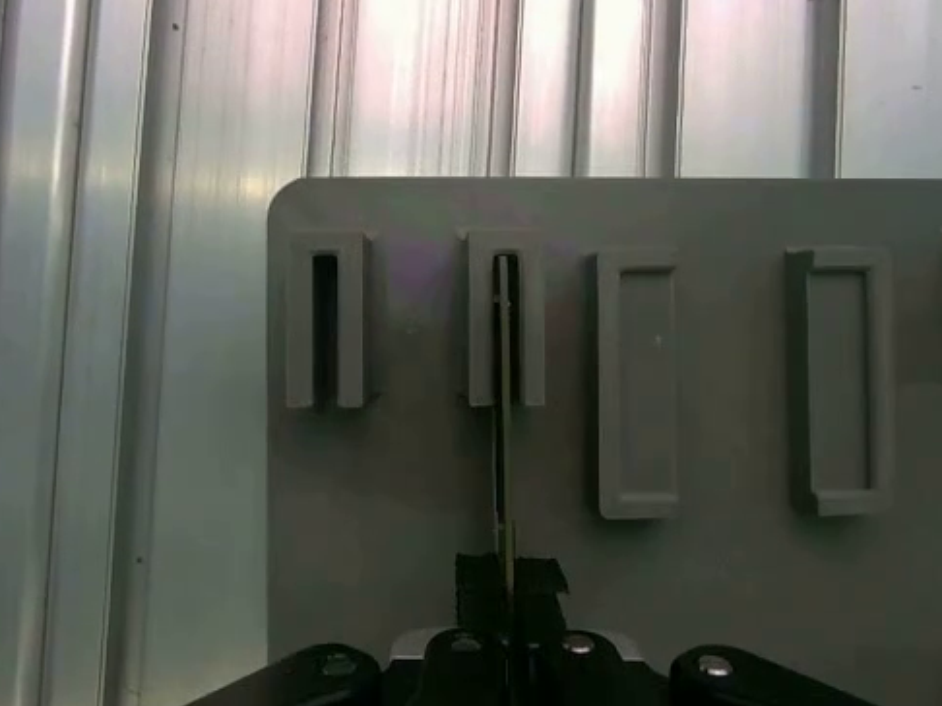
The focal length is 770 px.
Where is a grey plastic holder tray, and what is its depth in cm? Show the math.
Position in the image: (764, 466)
Edge pixels: (669, 183), (669, 660)
Span in the image = 660 - 183 = 477 px
Real span: about 10.9 cm
Distance from the camera = focal length * real span / span in the image = 770 * 10.9 / 477 = 17.6 cm
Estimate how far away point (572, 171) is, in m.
0.18
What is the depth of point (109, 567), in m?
0.18
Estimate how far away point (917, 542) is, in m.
0.18
